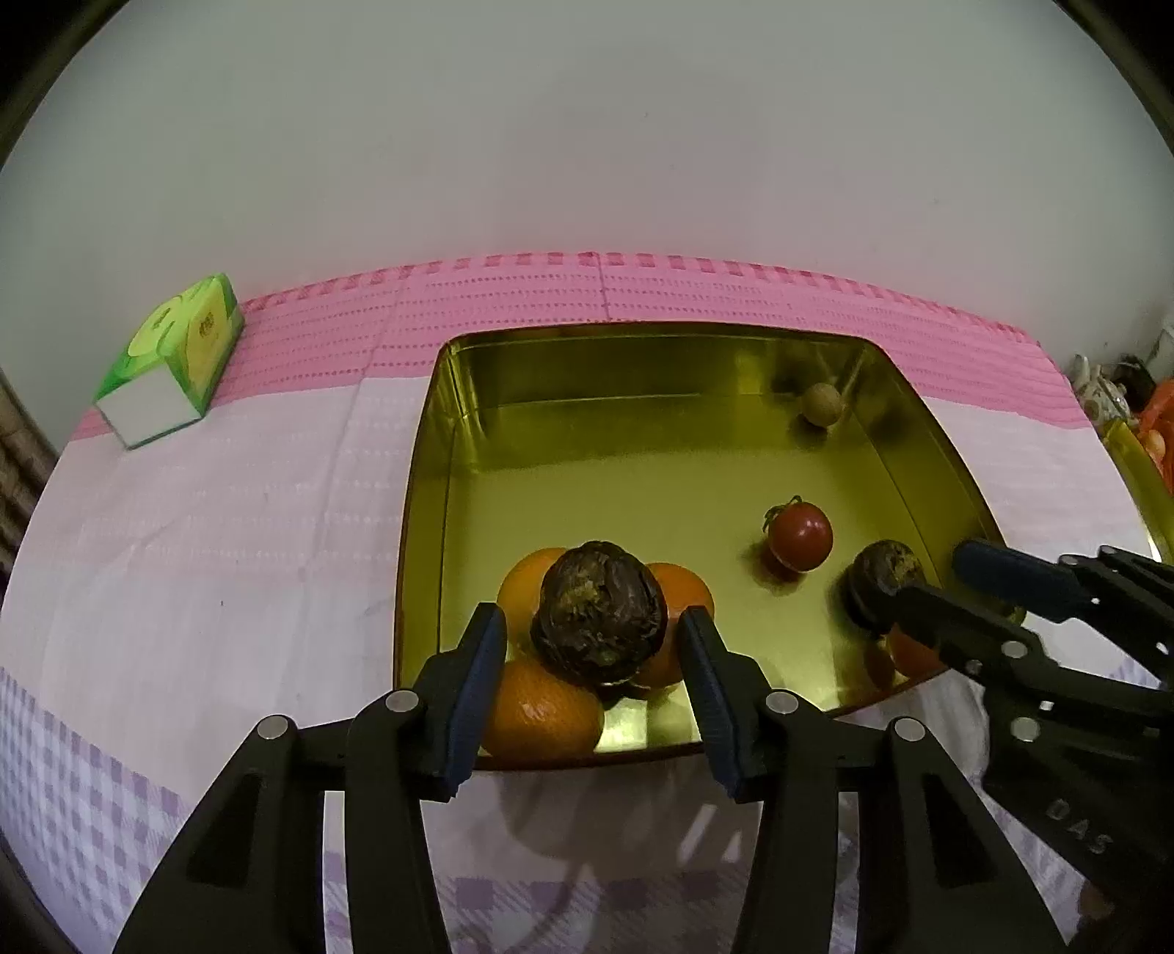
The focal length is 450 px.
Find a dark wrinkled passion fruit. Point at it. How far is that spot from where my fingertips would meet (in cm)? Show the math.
Where the fingertips would meet: pixel (588, 613), depth ~ 13.1 cm
Dark wrinkled passion fruit: pixel (601, 614), depth ~ 10.8 cm
Ahead = object depth - fingertip depth = 10.8 - 13.1 = -2.3 cm
Right of the fingertips ~ 0.3 cm
Down from the fingertips ~ -0.6 cm
Distance = sqrt(ahead**2 + right**2 + down**2) = sqrt((-2.3)**2 + 0.3**2 + (-0.6)**2) = 2.4 cm
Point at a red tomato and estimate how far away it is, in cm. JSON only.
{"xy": [797, 528], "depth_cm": 16.6}
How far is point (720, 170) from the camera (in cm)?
28.3
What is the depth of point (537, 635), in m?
0.116
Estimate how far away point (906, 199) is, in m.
0.275
